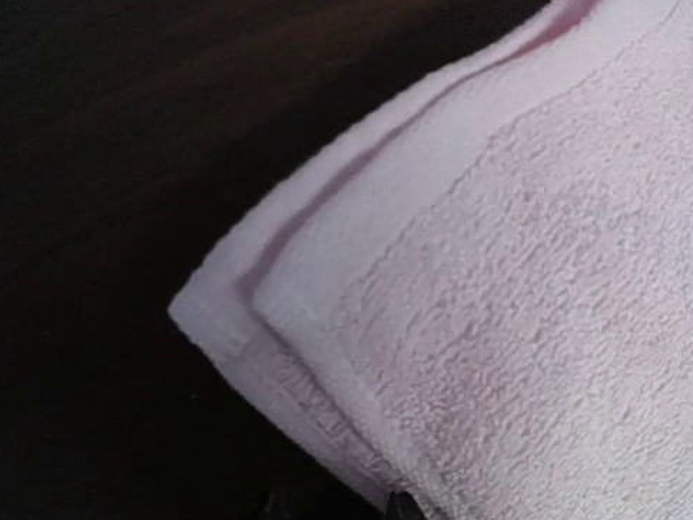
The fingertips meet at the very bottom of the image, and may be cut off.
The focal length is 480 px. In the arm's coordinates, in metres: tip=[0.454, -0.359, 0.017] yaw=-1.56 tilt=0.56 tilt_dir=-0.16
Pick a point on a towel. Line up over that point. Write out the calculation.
Towel: pixel (497, 307)
Going straight down, the gripper lands at: (330, 508)
Gap right in the picture ≈ 0.033 m
Gap up in the picture ≈ 0.045 m
Picture right, in the arm's axes = (cos(yaw), sin(yaw)) = (cos(-1.56), sin(-1.56)) = (0.011, -1.000)
Picture up, in the arm's axes = (-sin(yaw), cos(yaw)) = (1.000, 0.011)
Move = gap right × picture right + gap up × picture up = 0.033 × (0.011, -1.000) + 0.045 × (1.000, 0.011) = (0.045, -0.033) m
Goal = tip + move = (0.454, -0.359) + (0.045, -0.033) = (0.499, -0.392) m
Length of the move = √(0.045² + (-0.033)²) = 0.056 m
Lined up already (within 0.02 m)? 0.056 ≥ 0.02, so no
